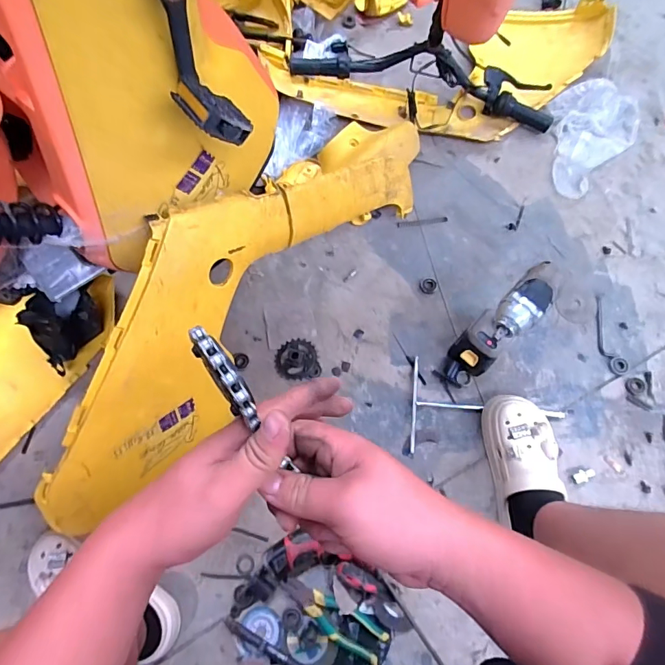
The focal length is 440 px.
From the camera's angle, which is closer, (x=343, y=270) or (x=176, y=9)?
(x=176, y=9)

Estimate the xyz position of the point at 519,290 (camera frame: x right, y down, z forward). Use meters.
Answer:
(0.283, -0.064, 0.667)

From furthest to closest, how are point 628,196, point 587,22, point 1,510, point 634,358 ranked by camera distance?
point 587,22, point 628,196, point 634,358, point 1,510

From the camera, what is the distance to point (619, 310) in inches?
37.65

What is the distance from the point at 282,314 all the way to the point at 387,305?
22.6 cm

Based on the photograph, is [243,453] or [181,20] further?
[181,20]

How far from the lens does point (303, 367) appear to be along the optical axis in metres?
0.887

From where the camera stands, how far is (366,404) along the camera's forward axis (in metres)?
0.877

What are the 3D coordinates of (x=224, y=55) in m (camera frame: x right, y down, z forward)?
(-0.124, -0.321, 0.509)

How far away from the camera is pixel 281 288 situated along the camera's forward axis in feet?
3.151

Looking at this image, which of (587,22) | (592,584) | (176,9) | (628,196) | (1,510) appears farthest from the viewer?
(587,22)

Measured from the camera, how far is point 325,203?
73.9cm

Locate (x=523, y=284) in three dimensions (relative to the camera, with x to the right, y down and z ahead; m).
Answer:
(0.291, -0.073, 0.669)

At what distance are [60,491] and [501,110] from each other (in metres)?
1.185

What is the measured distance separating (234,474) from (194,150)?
435mm

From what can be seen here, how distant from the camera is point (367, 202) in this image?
83.0 centimetres

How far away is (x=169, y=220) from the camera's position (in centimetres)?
57.4

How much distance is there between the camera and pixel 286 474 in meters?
0.276

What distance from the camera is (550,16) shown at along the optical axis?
3.999 ft

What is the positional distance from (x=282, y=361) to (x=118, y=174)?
1.602ft

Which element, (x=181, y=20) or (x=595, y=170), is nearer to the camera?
(x=181, y=20)

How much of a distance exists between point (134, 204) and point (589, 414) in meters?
0.896

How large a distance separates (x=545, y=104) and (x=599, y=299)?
0.518 m
